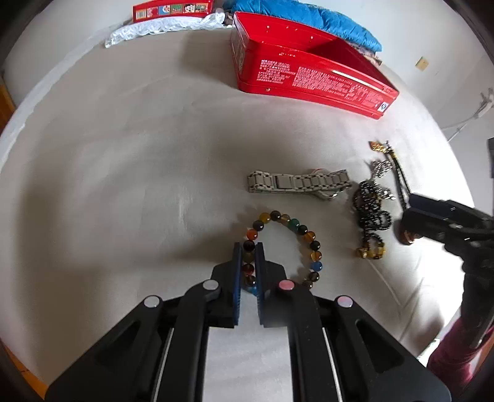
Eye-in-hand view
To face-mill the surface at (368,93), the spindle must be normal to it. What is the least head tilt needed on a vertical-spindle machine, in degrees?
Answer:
89 degrees
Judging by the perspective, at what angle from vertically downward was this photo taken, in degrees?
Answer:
25 degrees
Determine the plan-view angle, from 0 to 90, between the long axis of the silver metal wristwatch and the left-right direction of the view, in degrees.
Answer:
10 degrees
